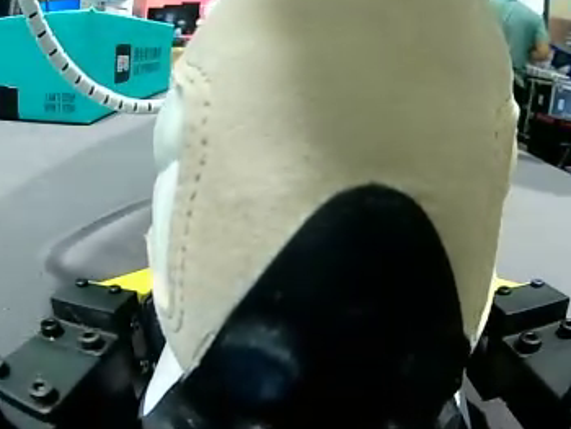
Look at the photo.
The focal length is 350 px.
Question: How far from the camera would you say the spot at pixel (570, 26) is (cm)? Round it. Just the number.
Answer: 287

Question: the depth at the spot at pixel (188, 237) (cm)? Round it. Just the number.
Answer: 6

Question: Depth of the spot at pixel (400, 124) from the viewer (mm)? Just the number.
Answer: 57

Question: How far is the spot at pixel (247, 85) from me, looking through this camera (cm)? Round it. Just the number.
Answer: 6

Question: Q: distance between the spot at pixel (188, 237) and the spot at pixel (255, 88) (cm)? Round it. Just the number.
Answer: 3

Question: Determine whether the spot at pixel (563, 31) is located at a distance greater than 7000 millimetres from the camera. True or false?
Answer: false

